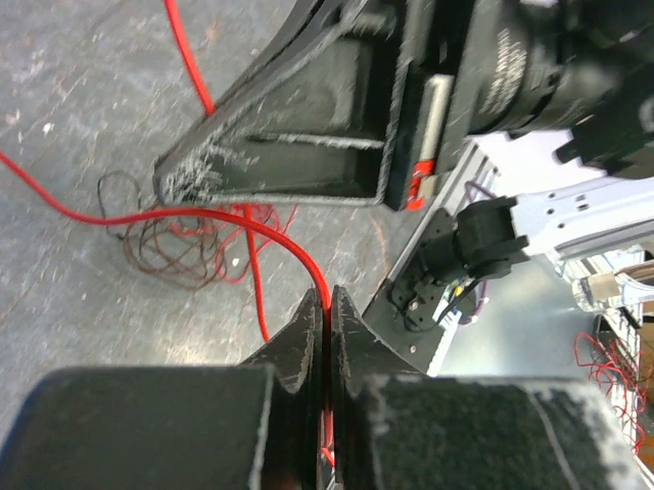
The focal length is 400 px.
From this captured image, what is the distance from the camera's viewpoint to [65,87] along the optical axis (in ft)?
1.211

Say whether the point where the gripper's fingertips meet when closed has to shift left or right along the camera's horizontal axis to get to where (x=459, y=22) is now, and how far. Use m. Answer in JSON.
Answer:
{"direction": "right", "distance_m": 0.042}

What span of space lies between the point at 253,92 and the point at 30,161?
0.309 meters

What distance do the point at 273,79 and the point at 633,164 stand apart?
193 millimetres

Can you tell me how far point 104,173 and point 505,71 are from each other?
34.9 cm

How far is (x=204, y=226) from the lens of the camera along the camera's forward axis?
1.313ft

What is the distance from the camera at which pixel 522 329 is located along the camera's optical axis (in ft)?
2.102

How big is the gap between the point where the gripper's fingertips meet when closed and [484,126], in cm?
10.0

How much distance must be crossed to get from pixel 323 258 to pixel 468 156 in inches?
15.70

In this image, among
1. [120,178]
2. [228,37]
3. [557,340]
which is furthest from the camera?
[557,340]

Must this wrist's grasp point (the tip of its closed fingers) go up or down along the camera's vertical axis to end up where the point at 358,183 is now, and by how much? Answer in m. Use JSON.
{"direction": "up", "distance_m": 0.044}

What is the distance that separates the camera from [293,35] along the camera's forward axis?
13.9 cm

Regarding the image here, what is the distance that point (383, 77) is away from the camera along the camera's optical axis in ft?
0.451

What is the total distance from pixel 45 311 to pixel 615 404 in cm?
87.4

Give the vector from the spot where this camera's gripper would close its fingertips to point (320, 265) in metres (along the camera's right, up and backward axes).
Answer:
(-0.013, -0.004, -0.316)

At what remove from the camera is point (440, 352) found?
524 mm

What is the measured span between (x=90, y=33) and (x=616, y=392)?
3.181ft

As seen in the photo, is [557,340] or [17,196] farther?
[557,340]

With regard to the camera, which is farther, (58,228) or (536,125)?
(58,228)

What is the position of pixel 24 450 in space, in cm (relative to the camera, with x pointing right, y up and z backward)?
(-2.4, -1.6, -3.1)

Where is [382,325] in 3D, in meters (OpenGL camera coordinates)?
(0.060, -0.096, -0.486)

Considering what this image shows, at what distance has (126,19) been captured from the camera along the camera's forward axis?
1.400 feet

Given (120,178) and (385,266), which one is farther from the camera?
(385,266)

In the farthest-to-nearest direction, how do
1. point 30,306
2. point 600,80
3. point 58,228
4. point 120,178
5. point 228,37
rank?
1. point 228,37
2. point 120,178
3. point 58,228
4. point 30,306
5. point 600,80

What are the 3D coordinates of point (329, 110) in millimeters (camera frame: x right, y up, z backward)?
(-1, 48, -143)

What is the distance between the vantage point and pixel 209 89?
1.504ft

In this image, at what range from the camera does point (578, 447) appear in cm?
3.0
